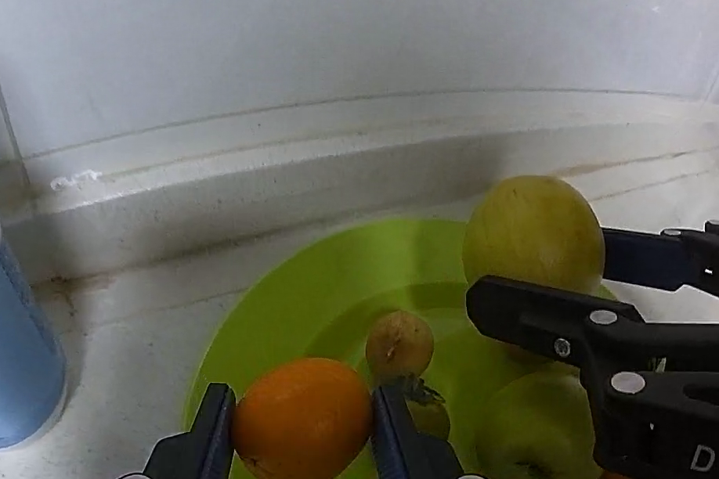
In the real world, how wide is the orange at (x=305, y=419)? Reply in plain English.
About 0.034 m across.
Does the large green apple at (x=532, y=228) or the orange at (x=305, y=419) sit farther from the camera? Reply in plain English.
The large green apple sits farther back.
